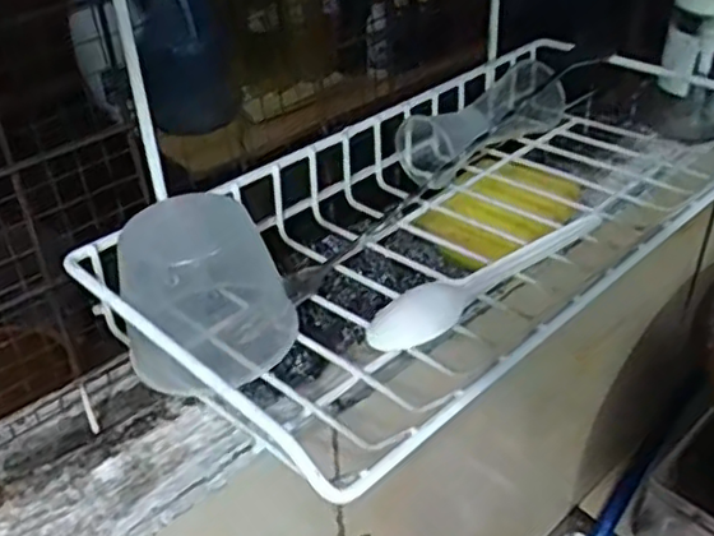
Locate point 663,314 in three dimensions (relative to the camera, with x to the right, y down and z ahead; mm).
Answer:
(287, 44, 760)

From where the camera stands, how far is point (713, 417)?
2.119 feet

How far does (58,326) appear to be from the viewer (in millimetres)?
375

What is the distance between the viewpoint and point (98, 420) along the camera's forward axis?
410 mm

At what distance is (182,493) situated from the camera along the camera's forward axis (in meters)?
0.369

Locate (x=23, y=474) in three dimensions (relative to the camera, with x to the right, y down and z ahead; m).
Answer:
(-0.157, 0.097, 0.386)

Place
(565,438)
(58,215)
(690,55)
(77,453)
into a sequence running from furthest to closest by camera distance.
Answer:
1. (565,438)
2. (690,55)
3. (77,453)
4. (58,215)

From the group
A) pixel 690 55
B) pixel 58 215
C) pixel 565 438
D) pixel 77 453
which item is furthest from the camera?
pixel 565 438

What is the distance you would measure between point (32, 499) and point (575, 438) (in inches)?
19.98

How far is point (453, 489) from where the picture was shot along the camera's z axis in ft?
2.620

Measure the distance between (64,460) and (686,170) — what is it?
1.215ft

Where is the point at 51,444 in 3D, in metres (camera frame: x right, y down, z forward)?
(-0.149, 0.086, 0.401)

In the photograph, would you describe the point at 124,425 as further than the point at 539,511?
No

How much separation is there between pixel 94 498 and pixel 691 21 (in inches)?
20.55

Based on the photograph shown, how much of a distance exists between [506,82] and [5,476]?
1.220 feet

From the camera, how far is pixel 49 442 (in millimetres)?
404

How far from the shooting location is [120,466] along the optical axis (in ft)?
1.274

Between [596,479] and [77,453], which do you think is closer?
[77,453]

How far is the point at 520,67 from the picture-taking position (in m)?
0.530

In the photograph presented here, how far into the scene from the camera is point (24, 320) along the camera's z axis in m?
0.364

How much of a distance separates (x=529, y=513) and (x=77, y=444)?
522 mm

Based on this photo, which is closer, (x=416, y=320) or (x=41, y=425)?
(x=416, y=320)

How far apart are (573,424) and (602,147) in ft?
1.029
